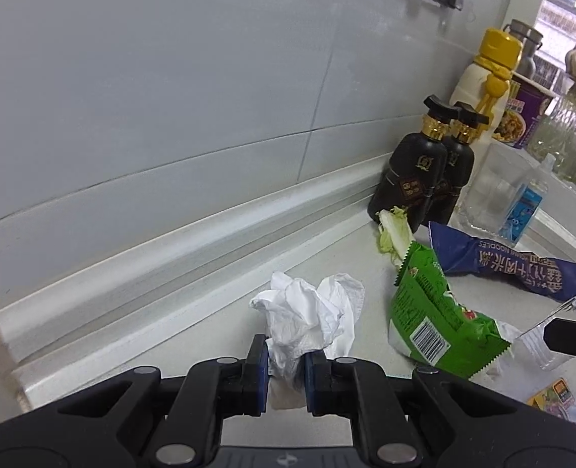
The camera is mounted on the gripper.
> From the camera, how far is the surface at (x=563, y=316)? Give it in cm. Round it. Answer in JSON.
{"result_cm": 17}
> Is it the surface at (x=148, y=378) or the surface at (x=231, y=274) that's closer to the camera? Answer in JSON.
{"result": "surface at (x=148, y=378)"}
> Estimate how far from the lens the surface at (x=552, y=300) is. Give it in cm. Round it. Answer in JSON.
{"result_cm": 38}
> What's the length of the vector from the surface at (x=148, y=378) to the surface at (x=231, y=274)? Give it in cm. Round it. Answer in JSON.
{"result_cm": 20}
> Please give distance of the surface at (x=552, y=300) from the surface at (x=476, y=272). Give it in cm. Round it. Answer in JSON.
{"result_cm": 14}
